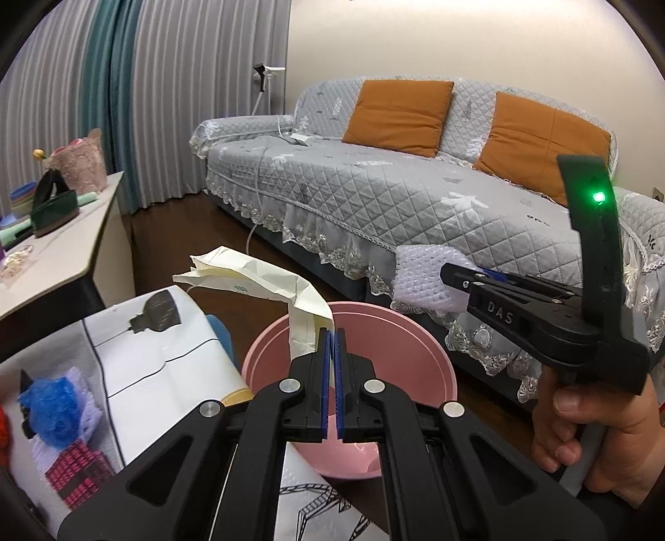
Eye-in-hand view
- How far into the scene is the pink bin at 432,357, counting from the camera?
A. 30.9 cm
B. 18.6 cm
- A.
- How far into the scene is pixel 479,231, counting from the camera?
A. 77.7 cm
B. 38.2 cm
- B.
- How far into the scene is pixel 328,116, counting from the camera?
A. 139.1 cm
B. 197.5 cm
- A.
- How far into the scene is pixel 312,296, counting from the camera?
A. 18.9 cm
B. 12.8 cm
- B.
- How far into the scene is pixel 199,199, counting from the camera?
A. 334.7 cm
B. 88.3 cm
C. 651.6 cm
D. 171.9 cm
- D.
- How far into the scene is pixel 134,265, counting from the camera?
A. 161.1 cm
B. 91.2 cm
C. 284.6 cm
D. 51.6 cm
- B.
